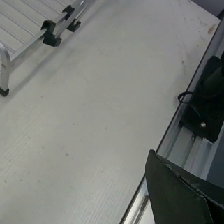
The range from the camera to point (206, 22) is 68.0 cm.
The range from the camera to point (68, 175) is 38.1 cm.
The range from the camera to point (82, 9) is 47.7 cm.
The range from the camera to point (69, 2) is 54.6 cm.
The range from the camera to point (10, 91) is 40.9 cm.
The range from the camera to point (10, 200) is 33.5 cm.
